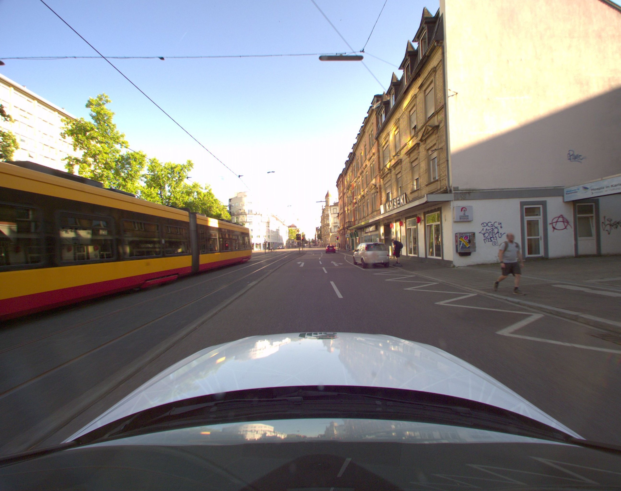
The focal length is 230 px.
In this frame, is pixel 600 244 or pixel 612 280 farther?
pixel 600 244

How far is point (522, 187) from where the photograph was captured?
1251 centimetres

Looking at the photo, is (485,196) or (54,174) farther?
(485,196)

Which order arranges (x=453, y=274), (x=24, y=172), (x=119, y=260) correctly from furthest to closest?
(x=453, y=274)
(x=119, y=260)
(x=24, y=172)

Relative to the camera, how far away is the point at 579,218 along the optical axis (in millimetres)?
12918

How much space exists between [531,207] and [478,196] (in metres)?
3.85

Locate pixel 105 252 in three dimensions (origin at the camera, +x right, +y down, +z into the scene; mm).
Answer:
(-7741, 313, 8598)

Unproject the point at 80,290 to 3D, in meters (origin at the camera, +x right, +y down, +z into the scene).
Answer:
(-5.89, 1.14, 5.84)

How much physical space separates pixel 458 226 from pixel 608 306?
8.24m

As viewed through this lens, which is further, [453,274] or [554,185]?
[554,185]

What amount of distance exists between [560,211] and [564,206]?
1.14ft

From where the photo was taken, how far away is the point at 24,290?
15.3 feet

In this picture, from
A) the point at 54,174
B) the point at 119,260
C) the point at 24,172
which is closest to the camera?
the point at 24,172

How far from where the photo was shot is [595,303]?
198 inches

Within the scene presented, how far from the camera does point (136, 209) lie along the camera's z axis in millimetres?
7876

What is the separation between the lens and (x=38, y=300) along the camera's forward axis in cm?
489

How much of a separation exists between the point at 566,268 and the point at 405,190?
11.0 m

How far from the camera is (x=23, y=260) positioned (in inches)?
189

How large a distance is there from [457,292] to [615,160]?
14643 mm

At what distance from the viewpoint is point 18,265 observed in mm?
4538

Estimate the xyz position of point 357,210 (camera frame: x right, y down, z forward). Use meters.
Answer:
(6.81, -5.31, 36.80)

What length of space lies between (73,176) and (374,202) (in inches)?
982

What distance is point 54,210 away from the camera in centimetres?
533
